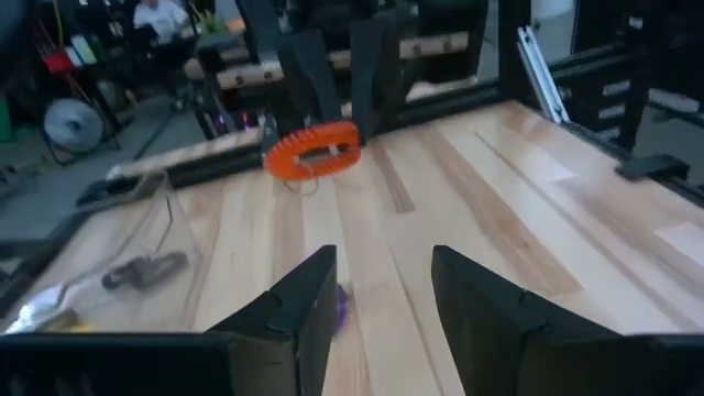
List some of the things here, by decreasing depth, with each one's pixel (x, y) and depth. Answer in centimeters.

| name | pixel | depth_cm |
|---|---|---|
| white filament spool | [75, 127] | 345.1 |
| clear plastic bin | [102, 226] | 54.8 |

